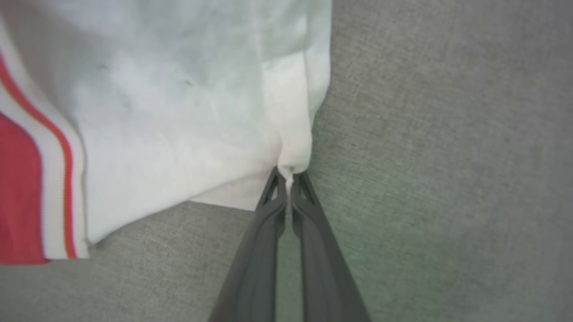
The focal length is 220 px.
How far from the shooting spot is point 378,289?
0.333 feet

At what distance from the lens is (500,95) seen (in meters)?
0.091

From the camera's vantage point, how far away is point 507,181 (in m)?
0.095

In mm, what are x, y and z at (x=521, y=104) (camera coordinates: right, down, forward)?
(104, -23, 90)

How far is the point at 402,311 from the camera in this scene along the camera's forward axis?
0.343 ft

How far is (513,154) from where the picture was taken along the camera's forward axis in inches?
3.71

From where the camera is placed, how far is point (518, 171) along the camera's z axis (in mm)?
96

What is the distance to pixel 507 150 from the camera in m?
0.094

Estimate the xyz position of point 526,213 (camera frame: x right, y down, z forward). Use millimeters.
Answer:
(117, 27, 99)

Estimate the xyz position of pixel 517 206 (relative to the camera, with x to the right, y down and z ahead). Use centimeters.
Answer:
(11.1, 2.3, 9.8)

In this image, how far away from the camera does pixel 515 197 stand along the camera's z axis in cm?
9.7

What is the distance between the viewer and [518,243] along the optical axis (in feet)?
0.333
